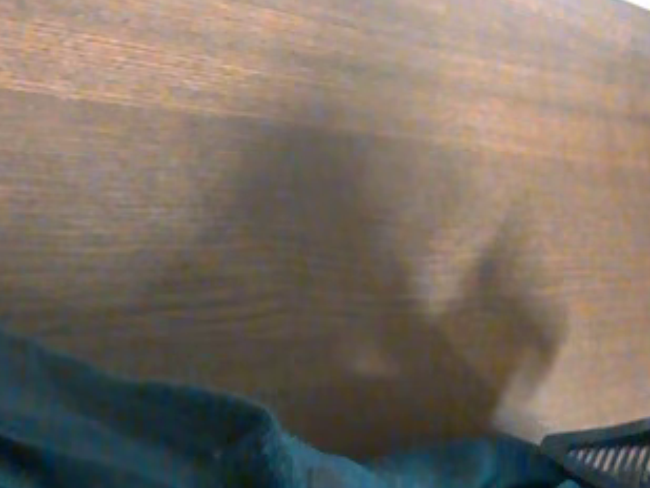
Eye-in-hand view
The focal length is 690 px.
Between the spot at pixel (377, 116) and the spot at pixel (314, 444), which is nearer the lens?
The spot at pixel (314, 444).
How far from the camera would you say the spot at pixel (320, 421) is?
33 cm.
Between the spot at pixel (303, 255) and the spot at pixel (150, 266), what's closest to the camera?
The spot at pixel (150, 266).
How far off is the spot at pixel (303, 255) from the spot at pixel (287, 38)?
11 cm.
